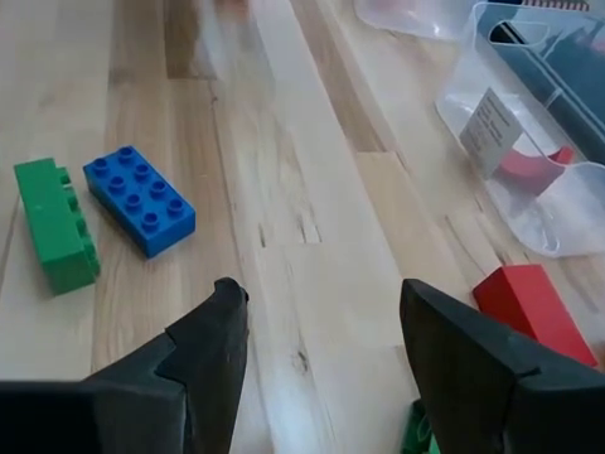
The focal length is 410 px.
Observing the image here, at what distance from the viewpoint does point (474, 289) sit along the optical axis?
0.26m

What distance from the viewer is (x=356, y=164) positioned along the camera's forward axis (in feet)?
1.00

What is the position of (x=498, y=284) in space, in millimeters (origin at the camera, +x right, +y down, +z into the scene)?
(113, 33, 240)

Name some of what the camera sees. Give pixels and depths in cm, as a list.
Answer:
- blue block (138, 199): 22.1 cm
- red block (530, 309): 22.5 cm
- green block (57, 226): 19.0 cm

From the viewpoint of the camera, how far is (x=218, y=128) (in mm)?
298

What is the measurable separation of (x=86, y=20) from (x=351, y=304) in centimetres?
32.5

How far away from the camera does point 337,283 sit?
9.52 inches

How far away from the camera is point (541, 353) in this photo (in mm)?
67

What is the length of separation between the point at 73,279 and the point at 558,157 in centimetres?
33.5

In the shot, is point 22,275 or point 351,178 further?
point 351,178

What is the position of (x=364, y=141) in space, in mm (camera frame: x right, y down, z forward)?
(49, -67, 325)

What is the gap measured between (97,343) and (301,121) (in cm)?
21.5

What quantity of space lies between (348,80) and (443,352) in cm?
32.9

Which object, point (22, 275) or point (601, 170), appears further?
point (601, 170)

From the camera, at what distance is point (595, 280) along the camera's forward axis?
289 mm

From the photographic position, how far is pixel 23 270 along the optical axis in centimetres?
20.3

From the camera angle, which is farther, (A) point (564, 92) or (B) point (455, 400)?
(A) point (564, 92)

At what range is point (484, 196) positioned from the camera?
31.7 cm
